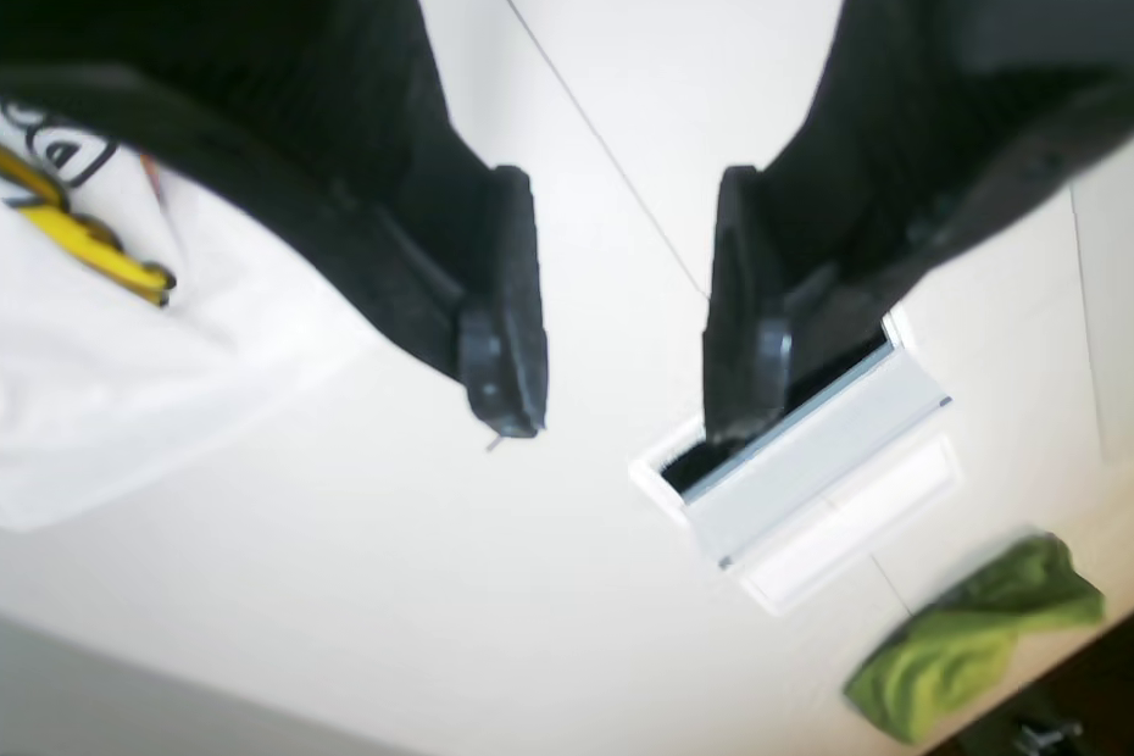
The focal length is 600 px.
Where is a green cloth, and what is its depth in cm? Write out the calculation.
Pixel: (969, 638)
Endpoints: (869, 719), (1075, 568)
Apparent size = √((1075 - 869)² + (719 - 568)²) = 255 px
Physical size ≈ 28.2 cm
Distance from the camera = focal length × physical size / apparent size = 600 × 28.2 / 255 = 66.4 cm
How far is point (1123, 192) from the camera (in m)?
0.461
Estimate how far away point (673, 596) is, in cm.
55.6
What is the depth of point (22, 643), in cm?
34.8
